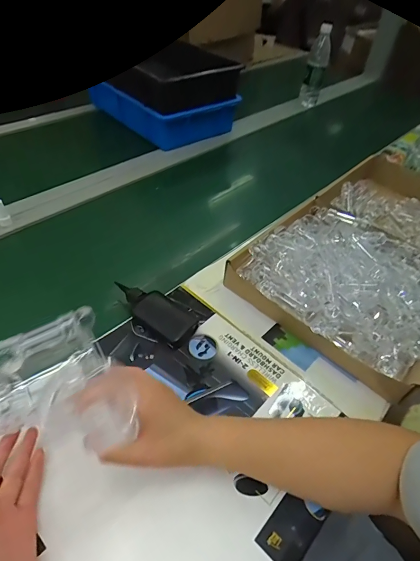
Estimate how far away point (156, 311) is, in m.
0.52
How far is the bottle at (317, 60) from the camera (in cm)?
119.8
